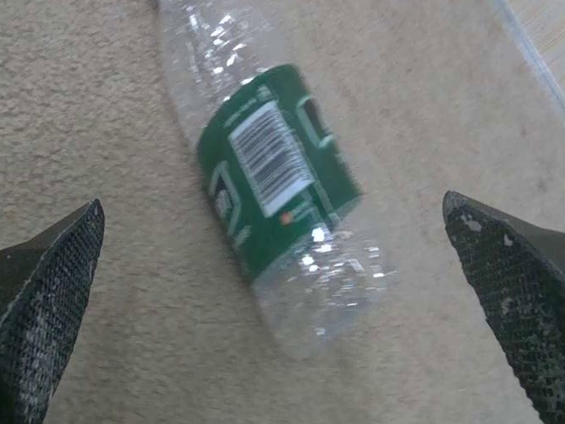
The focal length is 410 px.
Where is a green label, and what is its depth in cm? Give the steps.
Pixel: (278, 182)
Endpoints: (211, 200), (334, 138)
Size in pixels = sqrt((334 - 211)^2 + (200 - 138)^2) = 138 px
Real size ≈ 5.7 cm
Distance = focal length * real size / size in pixels = 410 * 5.7 / 138 = 16.9 cm
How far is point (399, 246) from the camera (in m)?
0.275
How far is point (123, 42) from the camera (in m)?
0.210
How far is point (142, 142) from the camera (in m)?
0.197
